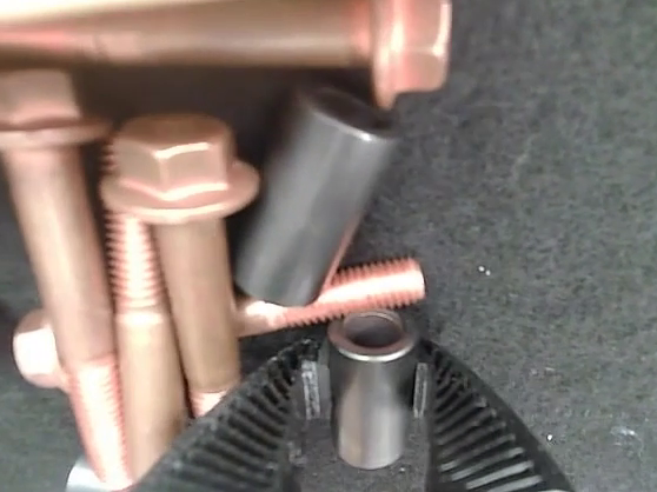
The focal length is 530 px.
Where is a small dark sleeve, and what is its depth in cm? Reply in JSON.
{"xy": [375, 391], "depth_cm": 11.9}
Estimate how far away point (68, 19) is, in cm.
8.5
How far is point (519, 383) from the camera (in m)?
0.15
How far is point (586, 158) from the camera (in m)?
0.11
